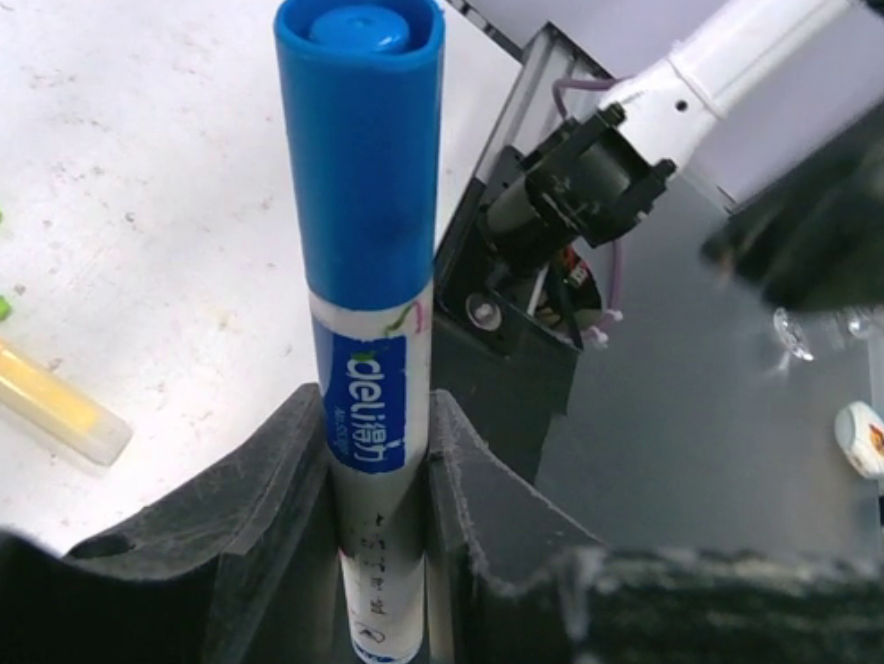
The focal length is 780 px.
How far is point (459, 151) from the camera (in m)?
0.64
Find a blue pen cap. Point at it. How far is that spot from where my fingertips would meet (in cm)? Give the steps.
Where the fingertips would meet: at (378, 402), depth ≈ 14.9 cm
Blue pen cap: at (360, 31), depth ≈ 6.8 cm
Ahead = object depth - fingertip depth = 6.8 - 14.9 = -8.1 cm
Right of the fingertips ≈ 0.1 cm
Down from the fingertips ≈ -4.2 cm
Distance = √(ahead² + right² + down²) = √((-8.1)² + 0.1² + (-4.2)²) = 9.1 cm
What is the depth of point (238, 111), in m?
0.53
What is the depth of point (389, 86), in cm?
6.5
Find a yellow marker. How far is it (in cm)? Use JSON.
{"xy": [22, 385], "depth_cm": 36.7}
